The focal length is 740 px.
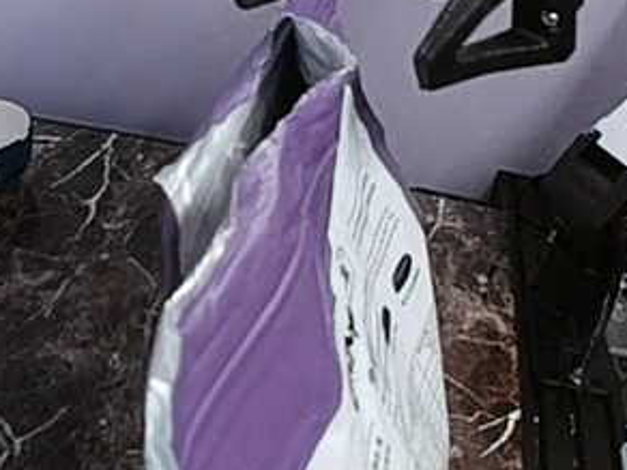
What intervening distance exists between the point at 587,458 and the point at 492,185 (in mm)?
378

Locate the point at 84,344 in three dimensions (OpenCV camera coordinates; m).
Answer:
(-0.163, 0.079, 0.508)

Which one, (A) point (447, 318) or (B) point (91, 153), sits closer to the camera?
(A) point (447, 318)

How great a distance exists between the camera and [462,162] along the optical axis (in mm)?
803

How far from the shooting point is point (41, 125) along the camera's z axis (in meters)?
0.745

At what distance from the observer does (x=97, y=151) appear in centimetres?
71.5

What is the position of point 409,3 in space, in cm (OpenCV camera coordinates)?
(10.0, -22.8, 70.7)

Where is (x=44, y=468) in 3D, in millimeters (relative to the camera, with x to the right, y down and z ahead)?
(-163, 146, 418)

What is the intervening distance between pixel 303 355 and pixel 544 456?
0.419 meters

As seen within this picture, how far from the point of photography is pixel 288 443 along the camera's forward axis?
125 mm

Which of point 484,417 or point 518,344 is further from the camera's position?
point 518,344

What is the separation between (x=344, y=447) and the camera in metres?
0.142

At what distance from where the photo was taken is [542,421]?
51.7 cm

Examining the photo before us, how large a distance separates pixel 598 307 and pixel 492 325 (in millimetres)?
89

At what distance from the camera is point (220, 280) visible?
0.113m

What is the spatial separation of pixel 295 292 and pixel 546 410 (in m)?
0.447

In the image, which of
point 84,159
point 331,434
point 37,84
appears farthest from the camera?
point 37,84

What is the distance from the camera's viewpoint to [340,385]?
5.68 inches

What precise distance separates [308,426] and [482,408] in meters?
0.417

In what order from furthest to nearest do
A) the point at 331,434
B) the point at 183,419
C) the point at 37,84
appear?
the point at 37,84
the point at 331,434
the point at 183,419

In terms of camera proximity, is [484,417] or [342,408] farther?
[484,417]

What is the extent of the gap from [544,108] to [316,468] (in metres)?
0.692

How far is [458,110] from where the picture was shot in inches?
30.31
